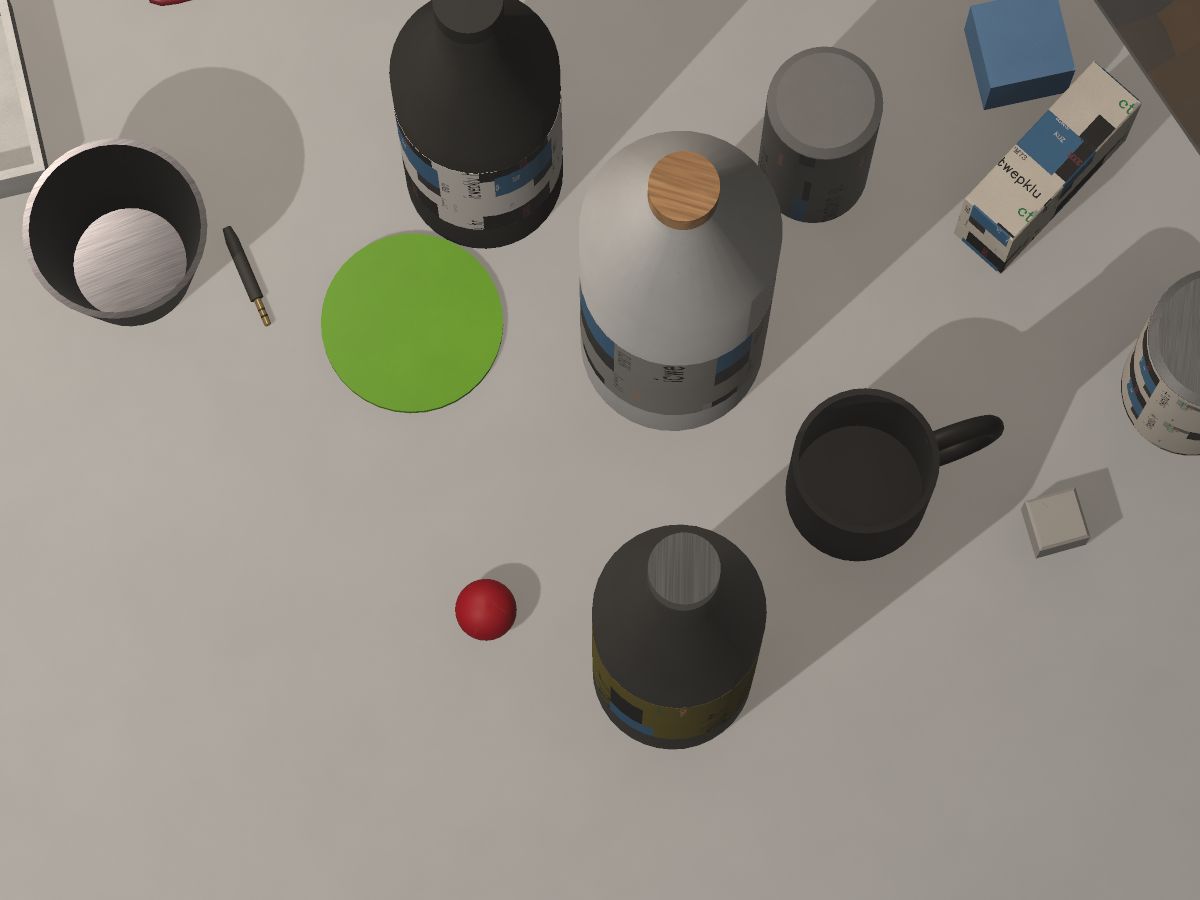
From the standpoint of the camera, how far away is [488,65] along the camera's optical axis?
204.1 centimetres

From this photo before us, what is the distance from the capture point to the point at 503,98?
6.783ft

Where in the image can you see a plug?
[245, 272]

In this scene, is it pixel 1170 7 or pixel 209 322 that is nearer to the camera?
pixel 209 322

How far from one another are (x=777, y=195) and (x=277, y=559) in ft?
0.965

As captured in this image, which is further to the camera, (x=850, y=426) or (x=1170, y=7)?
(x=1170, y=7)

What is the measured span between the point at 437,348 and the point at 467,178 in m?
0.146

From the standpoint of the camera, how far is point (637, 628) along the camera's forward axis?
6.626 ft

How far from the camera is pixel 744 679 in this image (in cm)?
209.7

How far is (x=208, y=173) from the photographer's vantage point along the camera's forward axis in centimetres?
228.4

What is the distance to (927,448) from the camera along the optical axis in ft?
7.203

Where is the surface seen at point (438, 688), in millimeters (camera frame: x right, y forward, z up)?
(-76, 2238, -113)

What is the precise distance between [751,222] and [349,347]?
12.39 inches

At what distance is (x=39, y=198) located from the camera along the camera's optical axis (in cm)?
220.7

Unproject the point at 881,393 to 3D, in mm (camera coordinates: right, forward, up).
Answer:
(130, 2183, 26)

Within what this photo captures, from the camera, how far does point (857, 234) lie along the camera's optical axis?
227.9cm

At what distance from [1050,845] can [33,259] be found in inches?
21.62

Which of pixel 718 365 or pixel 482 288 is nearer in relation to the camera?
pixel 718 365

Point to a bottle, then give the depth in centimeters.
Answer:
(676, 635), 200.8 centimeters
